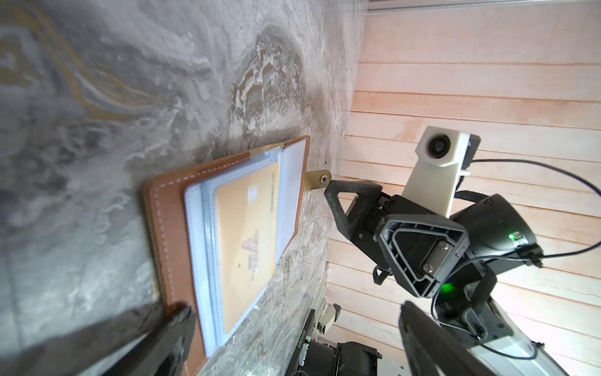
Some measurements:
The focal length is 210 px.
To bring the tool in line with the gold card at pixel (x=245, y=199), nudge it left.
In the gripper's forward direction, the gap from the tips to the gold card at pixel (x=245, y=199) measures 1.5 in.
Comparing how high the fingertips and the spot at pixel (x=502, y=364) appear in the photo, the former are higher.
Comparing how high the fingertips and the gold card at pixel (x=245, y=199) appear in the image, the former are lower.
